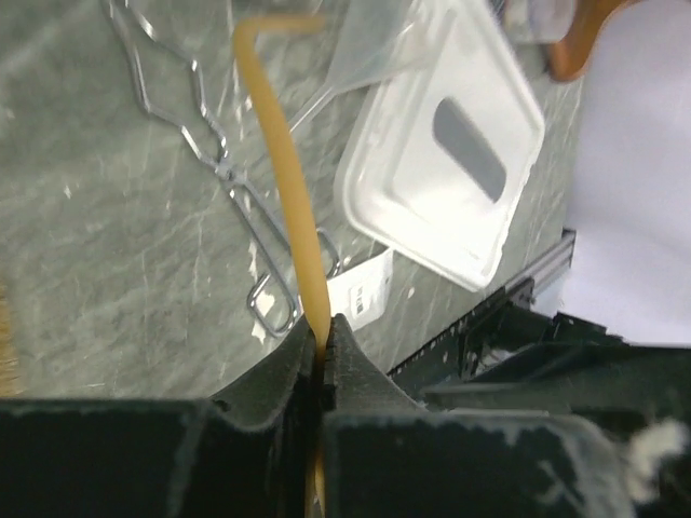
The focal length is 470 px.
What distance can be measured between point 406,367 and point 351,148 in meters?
0.244

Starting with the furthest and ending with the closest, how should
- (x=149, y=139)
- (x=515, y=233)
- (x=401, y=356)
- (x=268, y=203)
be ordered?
(x=515, y=233) → (x=401, y=356) → (x=268, y=203) → (x=149, y=139)

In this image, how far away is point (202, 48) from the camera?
22.6 centimetres

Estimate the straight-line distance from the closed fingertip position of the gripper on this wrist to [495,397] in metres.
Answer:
0.077

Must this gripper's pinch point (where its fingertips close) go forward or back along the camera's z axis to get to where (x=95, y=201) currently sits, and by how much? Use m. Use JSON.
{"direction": "forward", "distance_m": 0.059}

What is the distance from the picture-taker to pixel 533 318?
580mm

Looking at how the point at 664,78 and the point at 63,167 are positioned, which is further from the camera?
the point at 664,78

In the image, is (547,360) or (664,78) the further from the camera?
(664,78)

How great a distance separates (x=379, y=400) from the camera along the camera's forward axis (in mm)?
78

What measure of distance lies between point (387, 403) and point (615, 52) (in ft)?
2.560

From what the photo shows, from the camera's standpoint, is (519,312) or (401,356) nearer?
(401,356)

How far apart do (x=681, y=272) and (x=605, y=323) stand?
0.151 meters

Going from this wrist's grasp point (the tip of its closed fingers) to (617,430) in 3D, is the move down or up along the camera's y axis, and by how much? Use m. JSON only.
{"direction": "down", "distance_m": 0.050}

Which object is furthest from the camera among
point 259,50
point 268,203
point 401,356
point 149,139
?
point 401,356

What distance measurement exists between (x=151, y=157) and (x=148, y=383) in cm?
12.2

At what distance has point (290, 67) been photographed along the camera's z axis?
0.269 meters

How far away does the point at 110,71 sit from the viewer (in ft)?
0.653

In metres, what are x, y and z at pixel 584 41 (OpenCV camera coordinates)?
(0.267, -0.242, 0.516)

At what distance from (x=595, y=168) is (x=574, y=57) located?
28.0 cm

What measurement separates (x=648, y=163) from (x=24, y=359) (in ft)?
2.584

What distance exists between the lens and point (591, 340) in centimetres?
50.8

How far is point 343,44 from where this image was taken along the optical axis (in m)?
0.294

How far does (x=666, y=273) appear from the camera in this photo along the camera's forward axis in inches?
28.20

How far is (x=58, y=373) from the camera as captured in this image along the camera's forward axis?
21.6 centimetres

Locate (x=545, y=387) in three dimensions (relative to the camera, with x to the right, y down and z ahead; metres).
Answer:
(0.077, 0.050, 0.178)

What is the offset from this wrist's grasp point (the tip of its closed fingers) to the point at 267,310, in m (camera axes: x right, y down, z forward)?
(-0.045, 0.015, 0.156)

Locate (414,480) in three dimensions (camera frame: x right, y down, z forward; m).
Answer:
(0.005, 0.015, 0.031)
